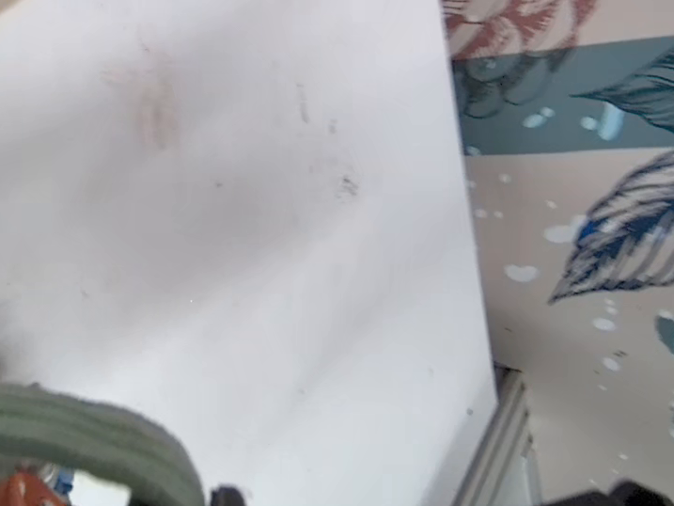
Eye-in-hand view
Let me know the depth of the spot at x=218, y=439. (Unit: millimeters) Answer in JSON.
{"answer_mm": 302}
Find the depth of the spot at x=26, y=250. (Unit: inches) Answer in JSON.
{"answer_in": 8.0}
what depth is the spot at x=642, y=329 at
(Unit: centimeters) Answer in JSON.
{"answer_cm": 64.7}
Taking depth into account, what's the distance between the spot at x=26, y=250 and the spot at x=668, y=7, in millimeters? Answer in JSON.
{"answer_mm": 501}
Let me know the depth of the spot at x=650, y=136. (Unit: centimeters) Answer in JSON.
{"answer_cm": 56.8}
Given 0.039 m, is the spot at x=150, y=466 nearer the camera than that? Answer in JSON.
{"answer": false}
